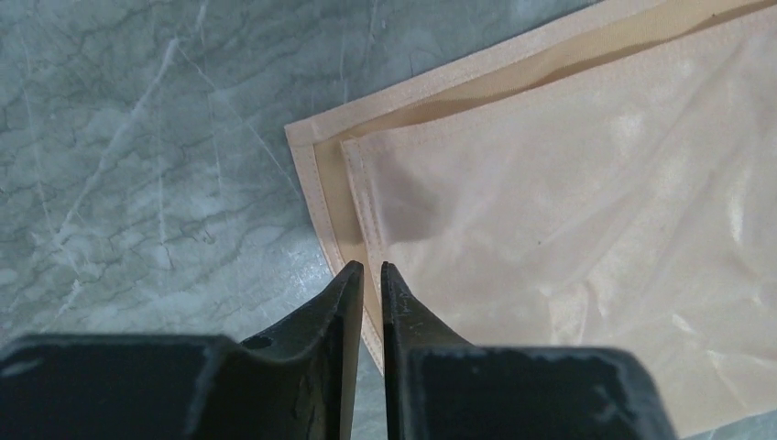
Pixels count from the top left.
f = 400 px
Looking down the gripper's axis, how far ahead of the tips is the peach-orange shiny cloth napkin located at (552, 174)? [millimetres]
41 millimetres.
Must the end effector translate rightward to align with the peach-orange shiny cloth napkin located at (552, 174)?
Yes.
